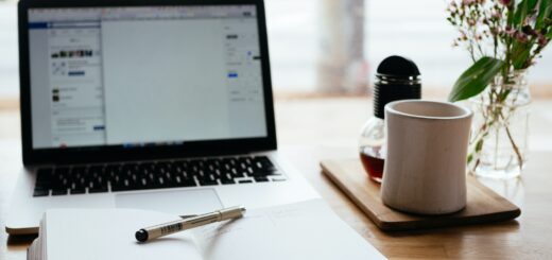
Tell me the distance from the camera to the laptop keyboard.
1137 mm.
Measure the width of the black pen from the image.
10 mm.
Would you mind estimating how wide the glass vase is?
63 mm.
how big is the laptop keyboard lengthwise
271 mm.
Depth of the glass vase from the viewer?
1140 mm.
